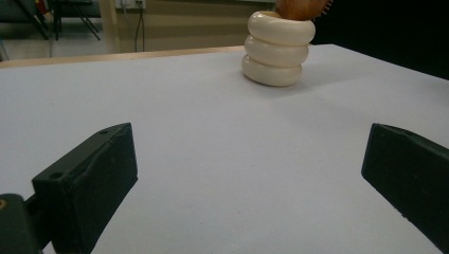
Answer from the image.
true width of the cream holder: 10 cm
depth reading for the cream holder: 33 cm
